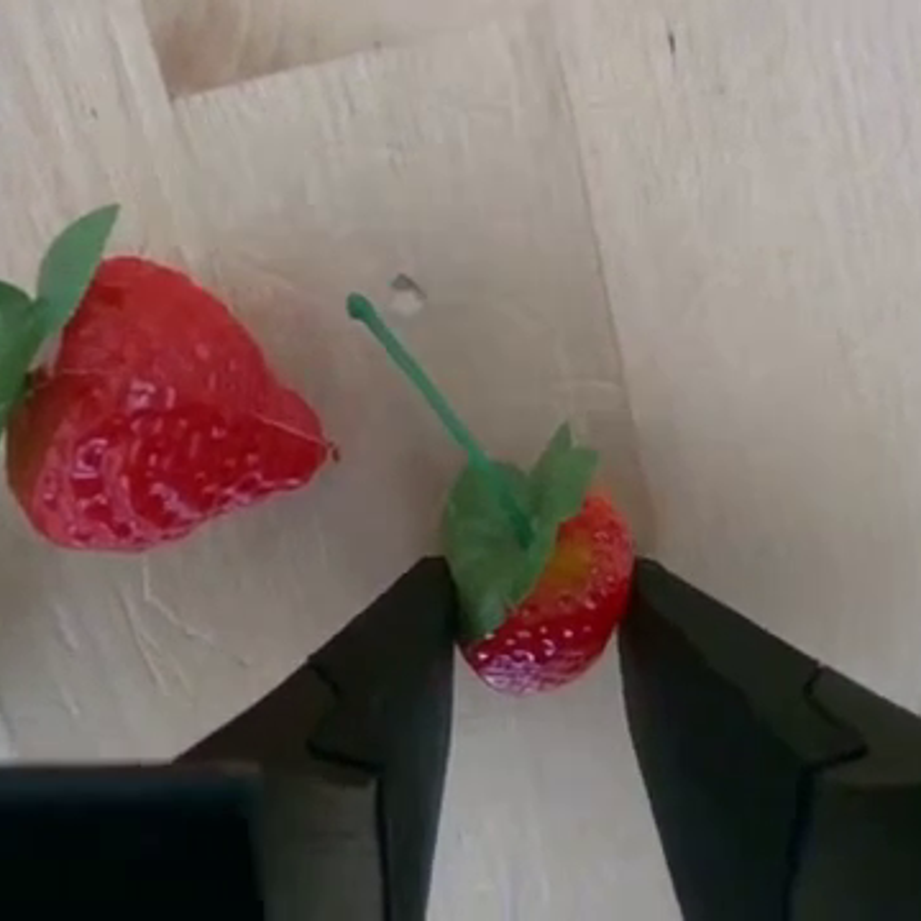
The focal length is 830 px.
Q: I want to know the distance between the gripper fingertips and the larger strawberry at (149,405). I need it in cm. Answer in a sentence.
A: The larger strawberry at (149,405) sits 5.5 cm from the gripper's fingertips.
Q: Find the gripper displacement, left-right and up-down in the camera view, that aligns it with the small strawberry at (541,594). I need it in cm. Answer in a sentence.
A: Aiming the tool tip at the small strawberry at (541,594) without moving forward requires 0.2 cm to the left and 0.9 cm up.
